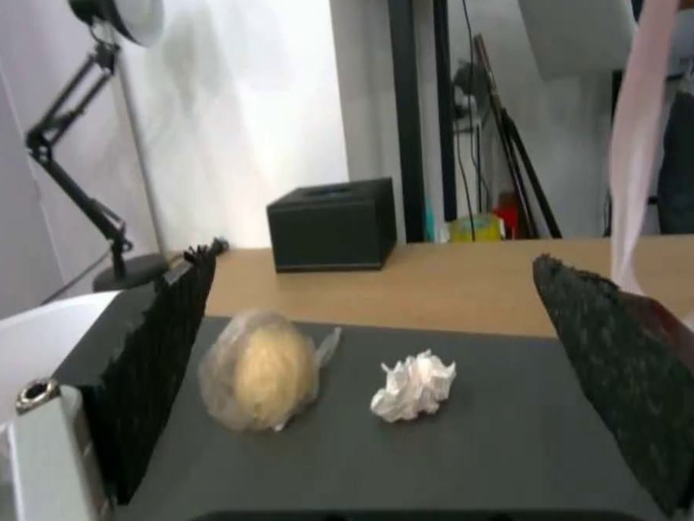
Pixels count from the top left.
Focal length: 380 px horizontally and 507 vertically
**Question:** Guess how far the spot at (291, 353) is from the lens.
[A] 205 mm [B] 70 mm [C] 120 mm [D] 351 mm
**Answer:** D

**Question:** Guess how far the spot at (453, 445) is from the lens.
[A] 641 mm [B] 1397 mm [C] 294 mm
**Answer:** C

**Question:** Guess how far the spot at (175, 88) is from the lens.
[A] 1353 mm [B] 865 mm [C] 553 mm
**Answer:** B

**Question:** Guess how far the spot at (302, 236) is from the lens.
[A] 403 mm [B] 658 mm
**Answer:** B

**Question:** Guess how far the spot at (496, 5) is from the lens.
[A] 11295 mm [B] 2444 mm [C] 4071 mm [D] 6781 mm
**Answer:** B

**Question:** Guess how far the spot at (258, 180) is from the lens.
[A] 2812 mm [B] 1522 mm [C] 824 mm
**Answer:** C

